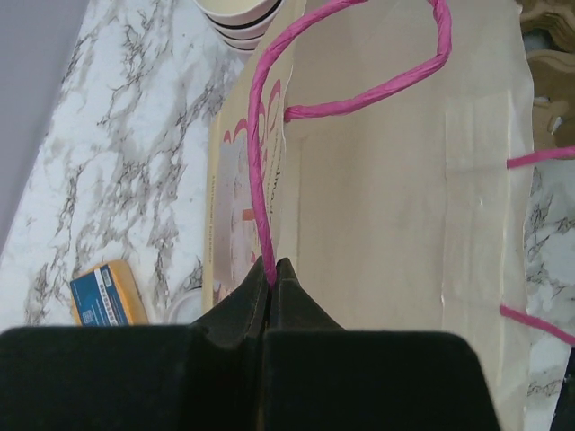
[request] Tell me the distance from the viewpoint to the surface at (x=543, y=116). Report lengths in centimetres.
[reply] Looks like 38.0 centimetres.
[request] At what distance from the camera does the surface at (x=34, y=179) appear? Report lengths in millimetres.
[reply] 499 millimetres, roughly.
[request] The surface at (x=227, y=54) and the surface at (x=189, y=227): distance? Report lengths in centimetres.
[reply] The distance is about 23.3 centimetres.
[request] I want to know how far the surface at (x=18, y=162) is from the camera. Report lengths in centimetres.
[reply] It's about 48.7 centimetres away.
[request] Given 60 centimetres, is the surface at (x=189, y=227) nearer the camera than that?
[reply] yes
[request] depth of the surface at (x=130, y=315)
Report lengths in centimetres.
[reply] About 41.5 centimetres from the camera.
